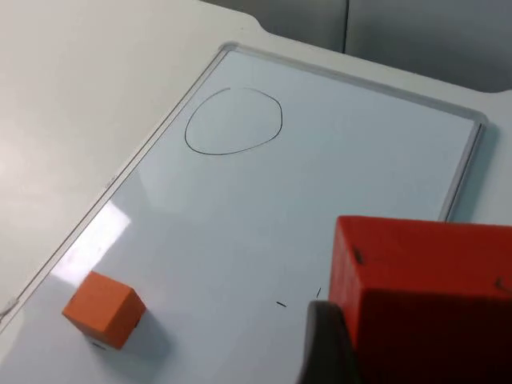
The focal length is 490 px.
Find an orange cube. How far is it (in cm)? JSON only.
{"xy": [106, 308], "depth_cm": 46.3}
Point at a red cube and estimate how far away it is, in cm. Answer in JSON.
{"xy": [422, 288], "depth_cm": 9.1}
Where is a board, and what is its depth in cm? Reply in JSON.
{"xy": [216, 226], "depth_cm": 56.6}
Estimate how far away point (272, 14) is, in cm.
83.3
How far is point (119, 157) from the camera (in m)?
0.642
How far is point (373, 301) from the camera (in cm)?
9.2
